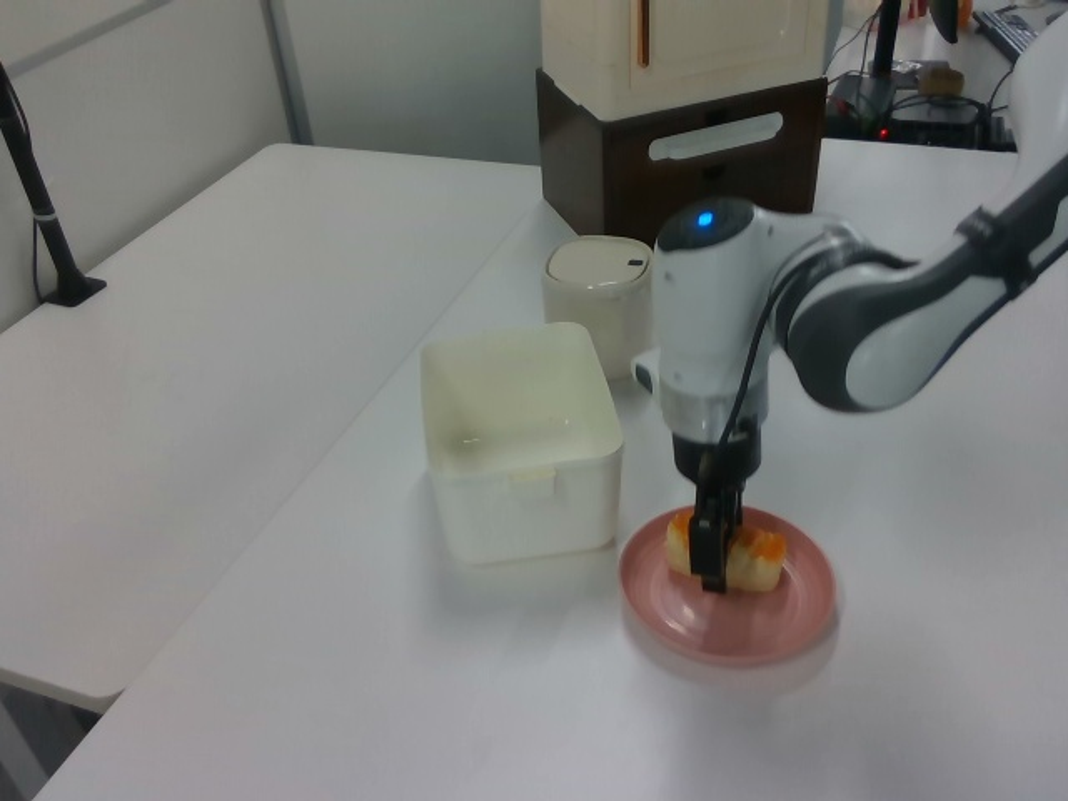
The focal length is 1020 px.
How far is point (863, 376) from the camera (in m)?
0.678
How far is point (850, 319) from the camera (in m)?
0.673
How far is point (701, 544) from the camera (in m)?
0.847
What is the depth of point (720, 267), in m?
0.716
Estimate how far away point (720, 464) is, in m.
0.829
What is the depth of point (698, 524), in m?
0.836
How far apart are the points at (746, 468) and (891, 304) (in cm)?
21.5
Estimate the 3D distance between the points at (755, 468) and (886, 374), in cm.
19.1
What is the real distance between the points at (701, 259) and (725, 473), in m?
0.202
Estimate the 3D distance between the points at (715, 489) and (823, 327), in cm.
21.0
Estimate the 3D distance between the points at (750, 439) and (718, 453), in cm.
2.8
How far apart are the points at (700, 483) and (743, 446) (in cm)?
5.1
